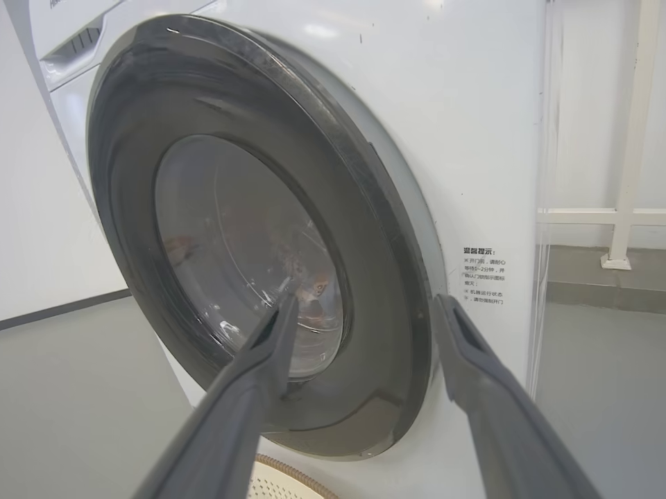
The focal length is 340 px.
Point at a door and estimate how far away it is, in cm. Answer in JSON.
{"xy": [390, 276], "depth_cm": 22.4}
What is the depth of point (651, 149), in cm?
83.0
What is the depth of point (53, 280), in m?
1.460
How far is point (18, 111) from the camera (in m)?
1.228
